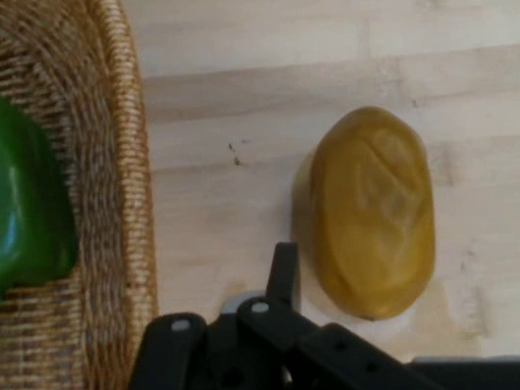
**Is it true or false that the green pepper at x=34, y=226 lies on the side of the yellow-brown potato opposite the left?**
false

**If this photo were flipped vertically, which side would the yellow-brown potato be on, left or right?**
right

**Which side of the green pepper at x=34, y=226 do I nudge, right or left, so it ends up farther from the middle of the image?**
right

